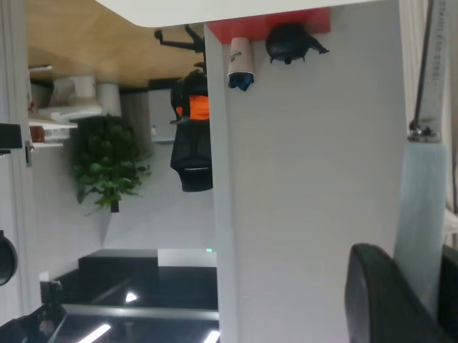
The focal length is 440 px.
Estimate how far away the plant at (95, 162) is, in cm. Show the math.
Actual size ≈ 79.2 cm
Edges: (70, 169), (138, 153)
Size in the image = √((138 - 70)² + (169 - 153)²) = 70 px
Distance from the camera = focal length × actual size / size in the image = 440 × 79.2 / 70 = 497.8 cm
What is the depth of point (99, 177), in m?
5.147
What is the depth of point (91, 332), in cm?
461.1
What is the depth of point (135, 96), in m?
5.257
